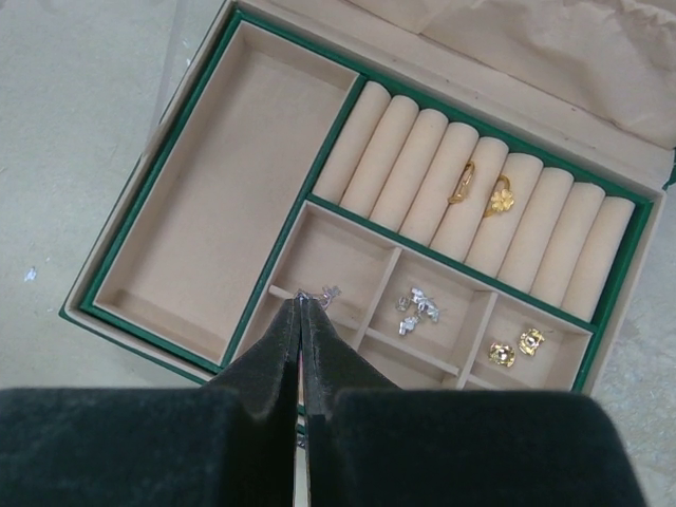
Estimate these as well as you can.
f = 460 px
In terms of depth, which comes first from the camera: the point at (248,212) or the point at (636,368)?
the point at (248,212)

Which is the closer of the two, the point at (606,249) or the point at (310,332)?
the point at (310,332)

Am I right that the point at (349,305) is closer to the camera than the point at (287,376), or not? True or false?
false

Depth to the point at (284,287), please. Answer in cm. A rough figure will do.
21 cm

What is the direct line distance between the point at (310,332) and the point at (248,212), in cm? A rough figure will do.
12 cm

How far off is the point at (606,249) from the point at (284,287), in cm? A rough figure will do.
15 cm

